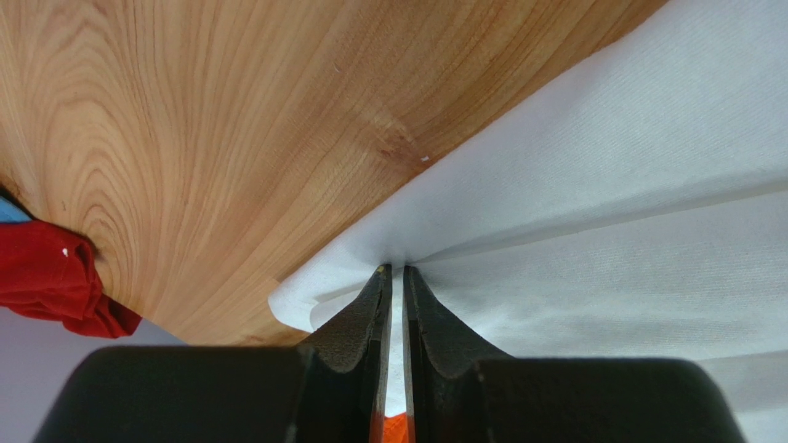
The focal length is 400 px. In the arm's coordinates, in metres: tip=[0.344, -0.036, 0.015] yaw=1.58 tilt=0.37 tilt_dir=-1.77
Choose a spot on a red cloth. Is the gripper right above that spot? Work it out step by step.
Red cloth: at (47, 277)
Where the gripper would land: (403, 265)
Offset right in the image ≈ -0.234 m
Offset up in the image ≈ -0.086 m
Image right, in the arm's axes = (cos(yaw), sin(yaw)) = (cos(1.58), sin(1.58)) = (-0.009, 1.000)
Image up, in the arm's axes = (-sin(yaw), cos(yaw)) = (-1.000, -0.009)
Move = offset right × image right + offset up × image up = -0.234 × (-0.009, 1.000) + (-0.086) × (-1.000, -0.009) = (0.088, -0.233) m
Goal = tip + move = (0.344, -0.036) + (0.088, -0.233) = (0.432, -0.269) m
Distance to move = √(0.088² + (-0.233)²) = 0.249 m
Lined up (within 0.02 m)? 0.249 ≥ 0.02, so no
